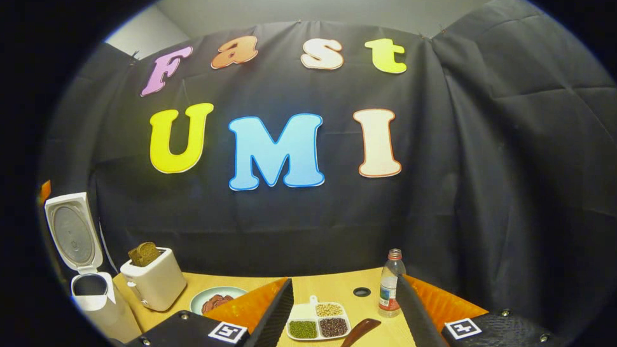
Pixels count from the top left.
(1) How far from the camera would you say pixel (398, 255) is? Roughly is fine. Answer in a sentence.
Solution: The camera is separated from pixel (398, 255) by 14 in.
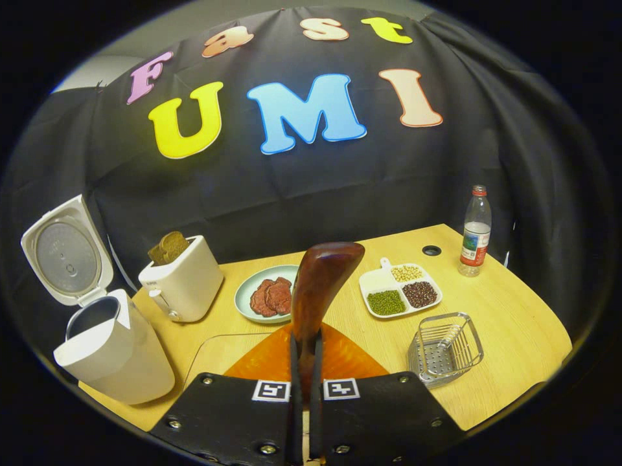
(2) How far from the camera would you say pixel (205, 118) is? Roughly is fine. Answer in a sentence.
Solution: The camera is separated from pixel (205, 118) by 21 in.
